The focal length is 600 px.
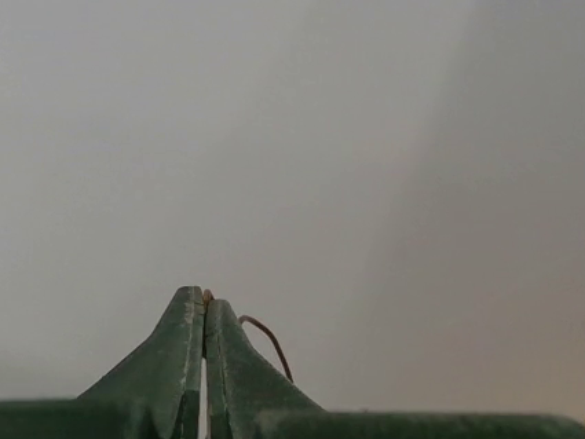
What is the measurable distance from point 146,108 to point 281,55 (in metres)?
0.124

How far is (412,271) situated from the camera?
64.2 centimetres

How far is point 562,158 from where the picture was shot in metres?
0.667

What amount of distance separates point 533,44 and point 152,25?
365mm

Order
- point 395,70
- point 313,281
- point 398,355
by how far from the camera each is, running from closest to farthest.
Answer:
point 395,70 → point 313,281 → point 398,355

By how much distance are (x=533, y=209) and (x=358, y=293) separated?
0.696 feet

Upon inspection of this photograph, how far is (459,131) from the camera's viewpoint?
0.606m

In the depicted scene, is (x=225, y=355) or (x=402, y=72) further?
(x=402, y=72)

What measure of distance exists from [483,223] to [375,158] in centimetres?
15.5

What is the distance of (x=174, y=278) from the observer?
54.3 centimetres

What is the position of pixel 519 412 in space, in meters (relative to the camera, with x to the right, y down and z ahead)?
(0.272, 0.234, 0.756)

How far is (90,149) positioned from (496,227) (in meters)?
0.428

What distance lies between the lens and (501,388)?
2.412 feet

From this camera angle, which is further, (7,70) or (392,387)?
(392,387)

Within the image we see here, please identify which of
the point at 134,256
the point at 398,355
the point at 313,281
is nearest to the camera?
the point at 134,256

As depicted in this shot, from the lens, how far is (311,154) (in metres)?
0.555

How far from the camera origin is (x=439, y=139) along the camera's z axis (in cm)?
60.1

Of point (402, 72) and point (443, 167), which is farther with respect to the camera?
point (443, 167)

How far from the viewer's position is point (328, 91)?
541mm

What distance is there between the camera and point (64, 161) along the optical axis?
47.3cm

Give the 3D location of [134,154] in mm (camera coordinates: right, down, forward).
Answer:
(-135, -55, 493)

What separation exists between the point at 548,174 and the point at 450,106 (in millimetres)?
151

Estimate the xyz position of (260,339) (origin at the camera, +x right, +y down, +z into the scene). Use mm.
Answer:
(-33, 121, 600)
